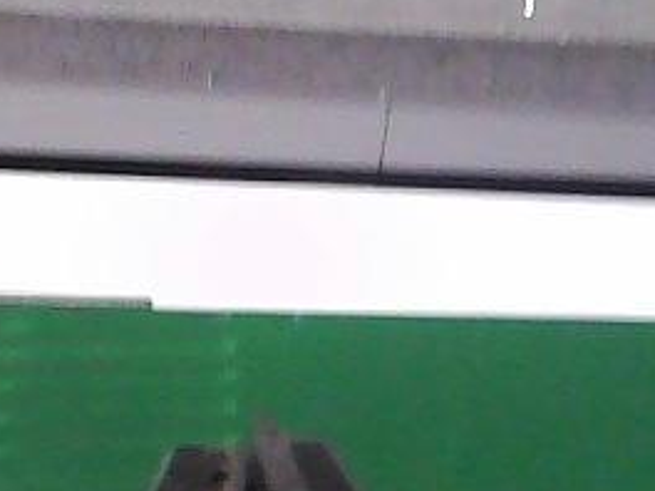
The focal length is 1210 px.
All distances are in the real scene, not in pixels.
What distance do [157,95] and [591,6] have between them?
0.693 feet

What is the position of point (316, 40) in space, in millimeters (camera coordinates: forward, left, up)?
(576, 5, 97)

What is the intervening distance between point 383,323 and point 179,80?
0.691 feet

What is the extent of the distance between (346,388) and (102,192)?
0.803 feet

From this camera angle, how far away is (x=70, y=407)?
384 millimetres

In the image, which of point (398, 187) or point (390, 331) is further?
point (398, 187)

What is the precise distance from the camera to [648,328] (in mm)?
444

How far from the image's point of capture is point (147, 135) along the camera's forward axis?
2.004ft

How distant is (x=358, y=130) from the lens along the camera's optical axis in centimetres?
61.5

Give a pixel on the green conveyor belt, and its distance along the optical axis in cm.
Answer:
[514,477], 37.7 cm

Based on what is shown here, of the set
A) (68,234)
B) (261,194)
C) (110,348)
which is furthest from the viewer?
(261,194)

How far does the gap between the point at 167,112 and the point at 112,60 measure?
0.040 meters

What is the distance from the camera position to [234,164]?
0.628 m

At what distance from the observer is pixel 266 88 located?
23.40 inches

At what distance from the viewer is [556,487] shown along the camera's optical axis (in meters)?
0.376

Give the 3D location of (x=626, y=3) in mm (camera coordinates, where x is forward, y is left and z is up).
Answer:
(586, -140, 114)

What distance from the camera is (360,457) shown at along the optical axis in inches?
14.90

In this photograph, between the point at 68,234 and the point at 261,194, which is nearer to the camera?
the point at 68,234
